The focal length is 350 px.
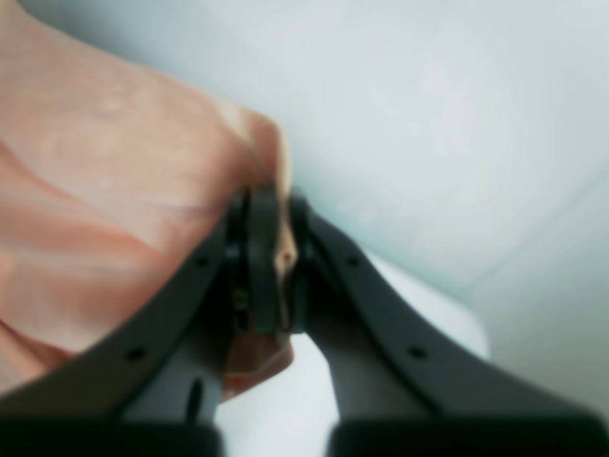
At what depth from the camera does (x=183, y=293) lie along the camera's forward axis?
0.07 metres

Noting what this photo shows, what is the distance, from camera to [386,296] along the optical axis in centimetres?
7.4

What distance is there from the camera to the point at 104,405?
4.5 centimetres

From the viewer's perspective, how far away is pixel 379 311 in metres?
0.07

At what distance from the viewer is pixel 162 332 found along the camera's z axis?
0.06m

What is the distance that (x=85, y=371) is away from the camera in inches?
2.01

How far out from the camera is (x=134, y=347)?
0.06 meters
